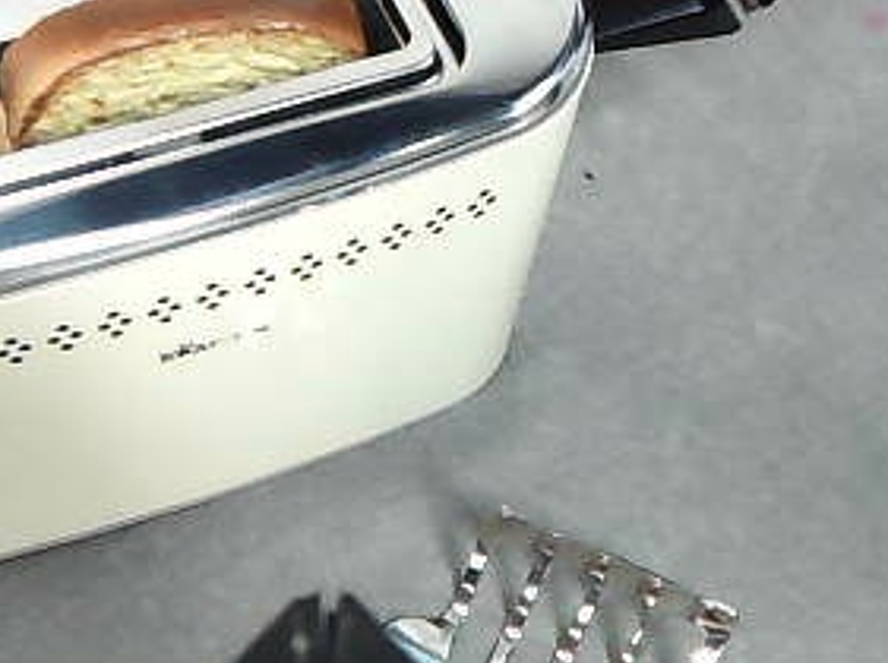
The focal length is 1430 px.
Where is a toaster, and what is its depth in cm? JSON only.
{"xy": [30, 348], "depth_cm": 36.0}
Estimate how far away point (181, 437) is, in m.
0.433
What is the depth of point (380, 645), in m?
0.116
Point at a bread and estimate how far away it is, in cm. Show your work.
Location: (143, 52)
Opposite edges: (0, 87), (354, 3)
Size in pixels = sqrt((354 - 0)^2 + (87 - 3)^2) = 364 px
Real size ≈ 9.5 cm
Depth = focal length * real size / size in pixels = 1430 * 9.5 / 364 = 37.3 cm
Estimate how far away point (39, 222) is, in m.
0.335
